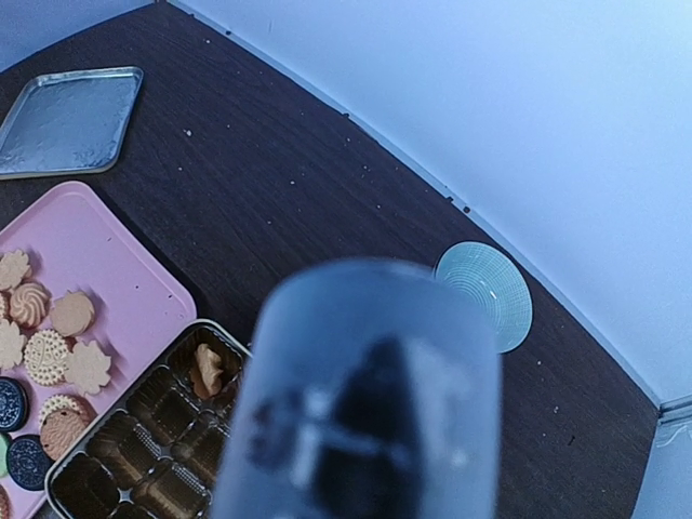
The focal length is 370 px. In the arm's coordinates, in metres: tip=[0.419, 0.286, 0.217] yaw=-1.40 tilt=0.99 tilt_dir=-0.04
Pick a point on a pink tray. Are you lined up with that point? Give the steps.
Pink tray: pixel (78, 245)
Going straight down, the gripper lands at: (281, 455)
Offset right in the image ≈ -0.209 m
Offset up in the image ≈ 0.155 m
Image right, in the arm's axes = (cos(yaw), sin(yaw)) = (cos(-1.40), sin(-1.40)) = (0.170, -0.985)
Image up, in the arm's axes = (-sin(yaw), cos(yaw)) = (0.985, 0.170)
Move = offset right × image right + offset up × image up = -0.209 × (0.170, -0.985) + 0.155 × (0.985, 0.170) = (0.117, 0.232) m
New position = tip + move = (0.419, 0.286) + (0.117, 0.232) = (0.536, 0.518) m
Distance to move = √(0.117² + 0.232²) = 0.260 m
Lined up (within 0.02 m)? 0.260 ≥ 0.02, so no
